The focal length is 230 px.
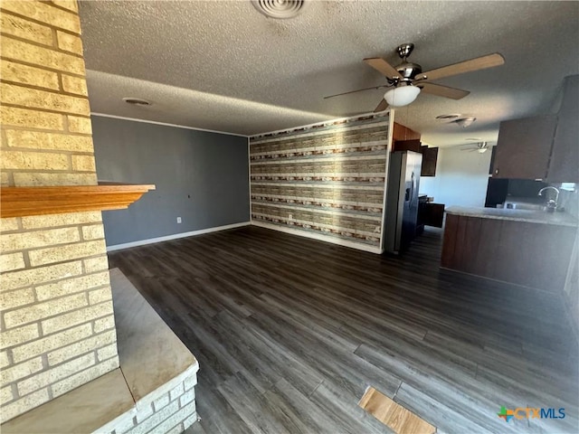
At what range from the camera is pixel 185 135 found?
4926 millimetres

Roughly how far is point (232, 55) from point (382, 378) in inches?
113

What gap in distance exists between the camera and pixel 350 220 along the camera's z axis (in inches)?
175

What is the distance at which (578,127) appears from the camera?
2.10 meters

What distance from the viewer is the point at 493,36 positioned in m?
1.74

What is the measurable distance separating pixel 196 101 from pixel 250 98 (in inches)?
31.4

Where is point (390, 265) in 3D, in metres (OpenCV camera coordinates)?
(1.59, 0.76, 3.58)

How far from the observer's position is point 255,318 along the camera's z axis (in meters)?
2.28

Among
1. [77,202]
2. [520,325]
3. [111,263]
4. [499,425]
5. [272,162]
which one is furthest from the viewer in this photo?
[272,162]

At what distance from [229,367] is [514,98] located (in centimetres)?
464

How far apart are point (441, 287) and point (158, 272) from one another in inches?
152

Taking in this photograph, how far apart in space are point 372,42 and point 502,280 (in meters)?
3.33

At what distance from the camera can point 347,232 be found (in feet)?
14.8

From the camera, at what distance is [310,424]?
1.32 meters

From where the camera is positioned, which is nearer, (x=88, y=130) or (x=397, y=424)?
(x=88, y=130)

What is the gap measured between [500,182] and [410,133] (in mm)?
3799

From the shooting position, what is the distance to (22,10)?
90 cm

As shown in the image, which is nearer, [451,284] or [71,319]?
[71,319]

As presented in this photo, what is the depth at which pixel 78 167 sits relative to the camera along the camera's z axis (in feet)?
3.55

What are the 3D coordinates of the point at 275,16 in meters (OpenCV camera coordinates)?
(-0.09, -1.32, 1.50)

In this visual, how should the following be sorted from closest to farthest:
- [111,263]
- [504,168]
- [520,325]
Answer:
[520,325] < [504,168] < [111,263]

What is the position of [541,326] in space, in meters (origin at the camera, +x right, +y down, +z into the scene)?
(2.40, 1.05, 2.16)
